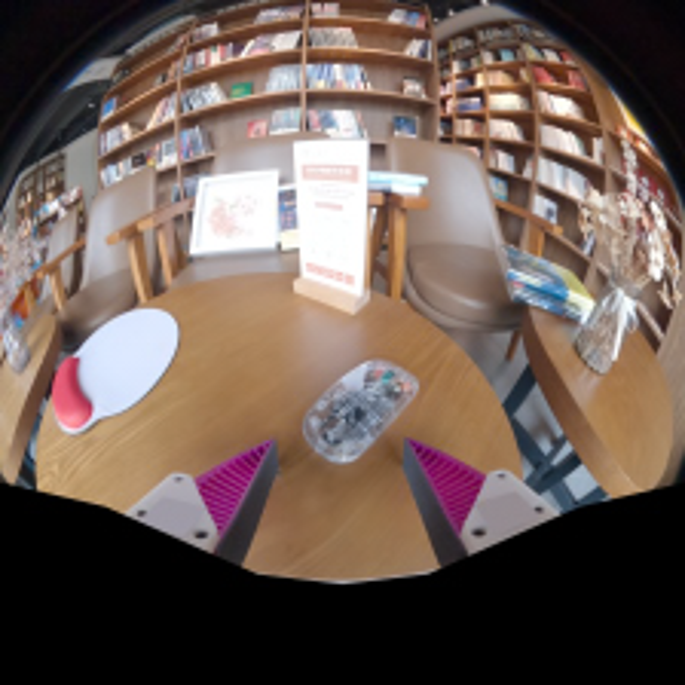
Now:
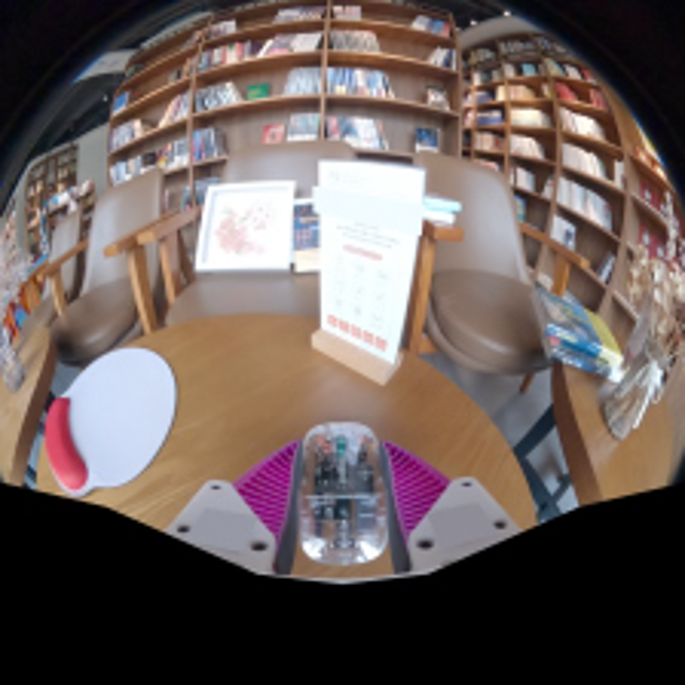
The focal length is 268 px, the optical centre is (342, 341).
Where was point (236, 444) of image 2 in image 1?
[229, 362]
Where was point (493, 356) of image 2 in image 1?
[467, 311]
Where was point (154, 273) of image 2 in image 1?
[152, 259]
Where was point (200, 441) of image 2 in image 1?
[198, 364]
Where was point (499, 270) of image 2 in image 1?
[476, 242]
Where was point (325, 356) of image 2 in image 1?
[305, 297]
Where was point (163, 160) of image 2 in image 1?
[152, 160]
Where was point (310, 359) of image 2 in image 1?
[292, 300]
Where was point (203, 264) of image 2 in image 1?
[197, 248]
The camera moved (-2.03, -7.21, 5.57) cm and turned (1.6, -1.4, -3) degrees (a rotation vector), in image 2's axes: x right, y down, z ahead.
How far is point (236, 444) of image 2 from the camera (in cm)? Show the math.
Match in image 1: (229, 362)
Lens distortion: too large to triangulate
Estimated depth ≈ 22.4 cm
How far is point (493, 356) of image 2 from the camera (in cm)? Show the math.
Match in image 1: (467, 311)
Lens distortion: too large to triangulate
Estimated depth ≈ 53.2 cm
